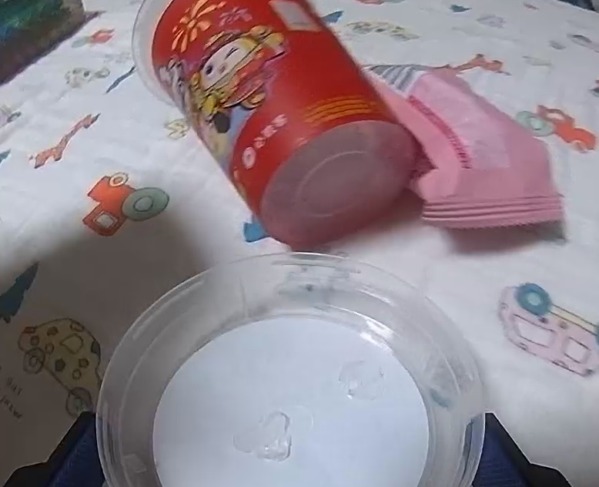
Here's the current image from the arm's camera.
Which is nearer to us in this shot, the spot at pixel (545, 123) or the red printed cup at pixel (276, 99)? -> The red printed cup at pixel (276, 99).
Tell me how far it is between the red printed cup at pixel (276, 99) and the pink packet at pixel (476, 153). Roughly is fine. -> Approx. 69 mm.
The pink packet at pixel (476, 153) or the spot at pixel (339, 387), which one's closer? -> The spot at pixel (339, 387).
what depth is the spot at pixel (38, 178) at
Roughly is fine. -> Approx. 225 mm.
Say the depth of the spot at pixel (473, 233). Roughly is fine. -> Approx. 171 mm.
Is the spot at pixel (24, 484) nearer to the point the photo was taken from than the spot at pixel (326, 28)? -> Yes.
